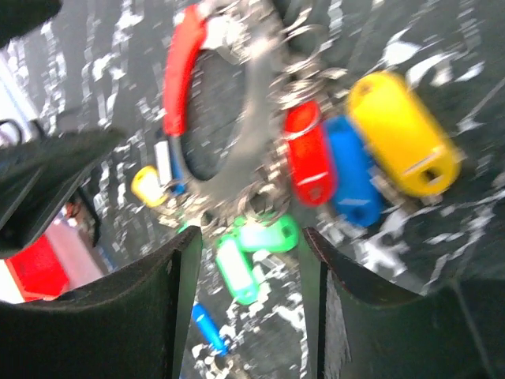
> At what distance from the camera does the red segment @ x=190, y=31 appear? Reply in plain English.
The depth of the red segment @ x=190, y=31 is 17.7 centimeters.
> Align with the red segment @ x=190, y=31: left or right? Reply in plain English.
Compared with the jaws, the red segment @ x=190, y=31 is off to the left.
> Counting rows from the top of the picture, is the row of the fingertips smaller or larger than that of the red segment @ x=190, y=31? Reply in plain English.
The row number is larger for the fingertips.
